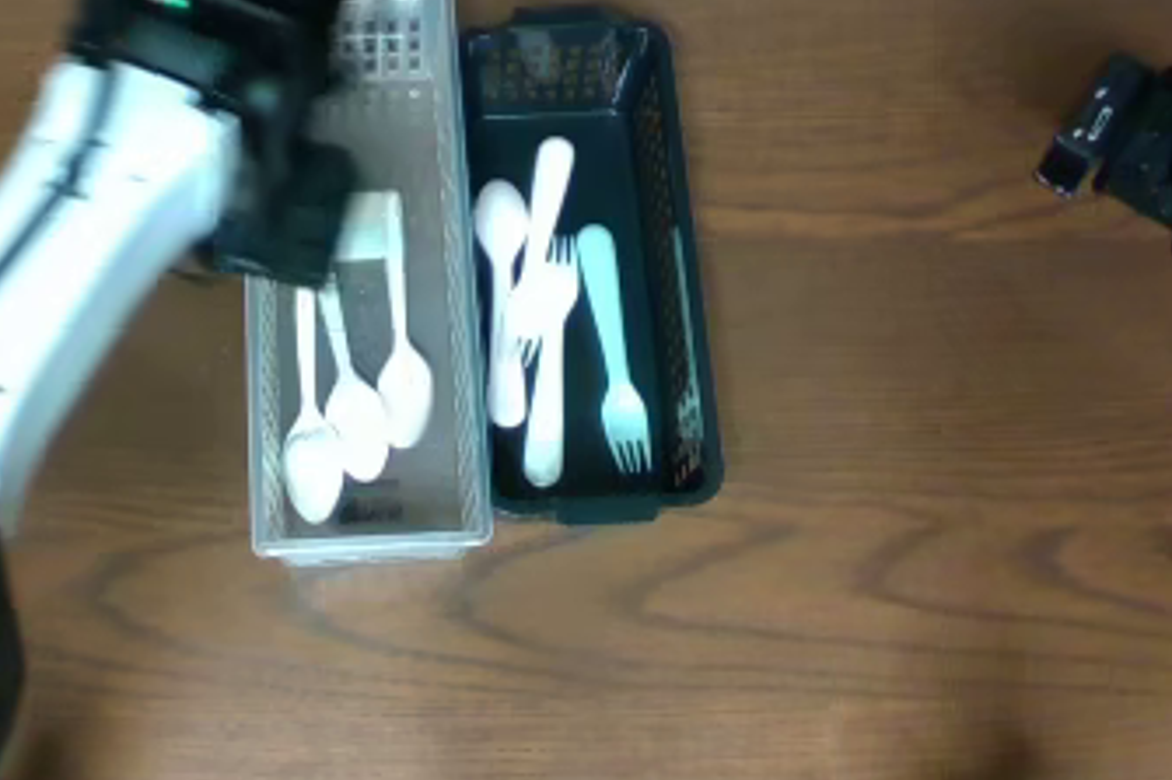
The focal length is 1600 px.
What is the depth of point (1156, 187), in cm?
70.9
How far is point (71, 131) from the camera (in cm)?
53.0
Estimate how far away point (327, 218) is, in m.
0.742
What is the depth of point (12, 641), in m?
0.496
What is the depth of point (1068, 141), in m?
0.736
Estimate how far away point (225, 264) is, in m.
0.747
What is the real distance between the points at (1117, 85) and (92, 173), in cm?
48.4
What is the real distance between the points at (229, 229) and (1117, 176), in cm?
39.5
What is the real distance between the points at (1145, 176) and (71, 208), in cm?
48.2
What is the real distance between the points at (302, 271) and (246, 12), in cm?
18.8
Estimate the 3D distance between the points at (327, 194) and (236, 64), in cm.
19.0
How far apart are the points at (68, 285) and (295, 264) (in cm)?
24.6
